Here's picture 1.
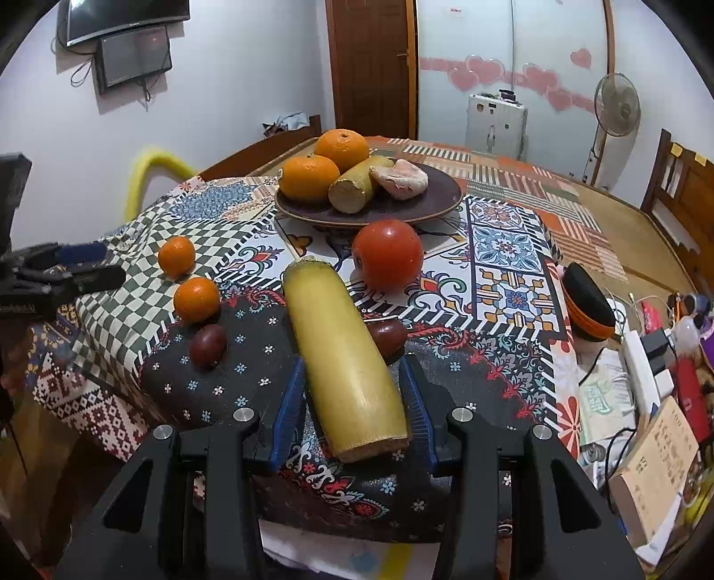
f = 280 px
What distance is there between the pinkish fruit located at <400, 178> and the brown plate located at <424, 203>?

0.039 m

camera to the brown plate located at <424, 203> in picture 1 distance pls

0.264 m

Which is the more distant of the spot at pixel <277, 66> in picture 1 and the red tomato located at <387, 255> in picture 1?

The spot at pixel <277, 66> in picture 1

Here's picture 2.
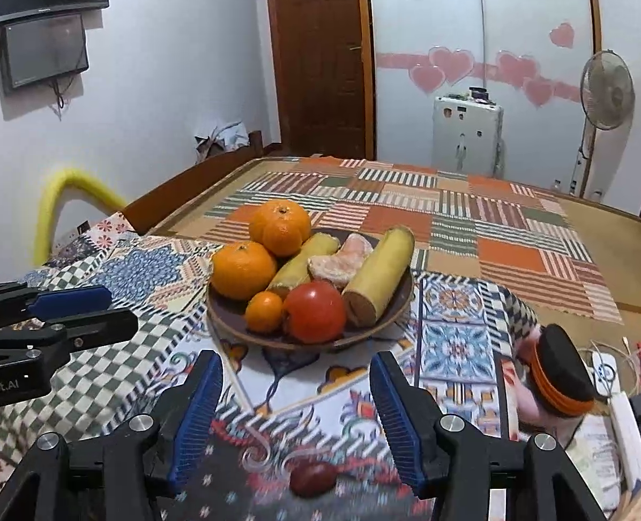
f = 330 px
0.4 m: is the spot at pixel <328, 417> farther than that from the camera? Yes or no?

No

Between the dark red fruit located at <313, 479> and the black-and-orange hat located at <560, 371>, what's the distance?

0.340 m

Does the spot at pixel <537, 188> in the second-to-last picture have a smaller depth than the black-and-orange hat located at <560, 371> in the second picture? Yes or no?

No

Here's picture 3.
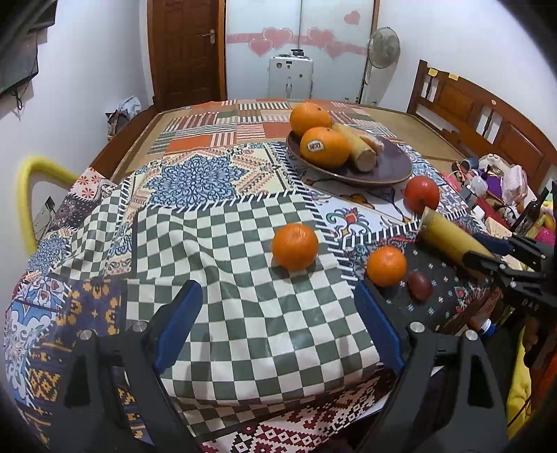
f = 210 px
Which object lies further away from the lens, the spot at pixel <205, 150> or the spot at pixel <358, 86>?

The spot at pixel <358, 86>

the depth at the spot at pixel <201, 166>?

0.290 m

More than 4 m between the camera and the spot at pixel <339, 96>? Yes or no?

No

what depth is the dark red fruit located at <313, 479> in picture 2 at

0.159 m

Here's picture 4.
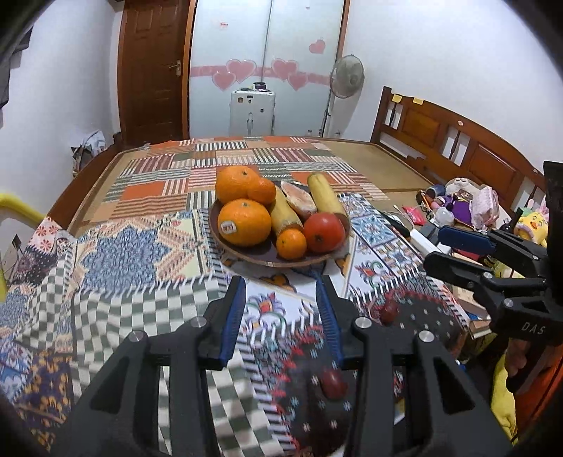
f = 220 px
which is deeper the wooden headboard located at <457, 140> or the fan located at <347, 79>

The fan

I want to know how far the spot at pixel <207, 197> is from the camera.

0.691 m

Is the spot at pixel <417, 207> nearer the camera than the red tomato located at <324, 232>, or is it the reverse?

The red tomato located at <324, 232>

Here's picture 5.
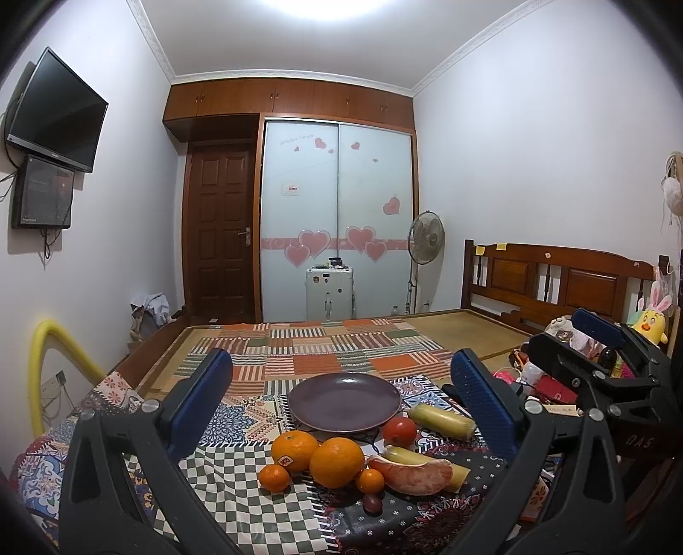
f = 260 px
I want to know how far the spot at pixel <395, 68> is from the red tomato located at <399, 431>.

2.781 m

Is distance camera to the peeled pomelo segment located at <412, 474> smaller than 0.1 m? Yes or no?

No

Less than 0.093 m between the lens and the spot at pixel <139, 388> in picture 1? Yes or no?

No

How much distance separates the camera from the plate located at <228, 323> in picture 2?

0.263 m

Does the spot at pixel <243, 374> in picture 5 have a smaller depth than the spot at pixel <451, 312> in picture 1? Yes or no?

No

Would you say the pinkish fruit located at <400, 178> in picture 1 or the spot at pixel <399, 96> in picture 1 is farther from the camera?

The spot at pixel <399, 96> in picture 1

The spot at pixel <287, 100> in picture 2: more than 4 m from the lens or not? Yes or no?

No

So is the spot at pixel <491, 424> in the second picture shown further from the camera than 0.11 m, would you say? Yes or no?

Yes

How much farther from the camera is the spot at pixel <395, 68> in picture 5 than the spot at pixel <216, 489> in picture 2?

1.771 m

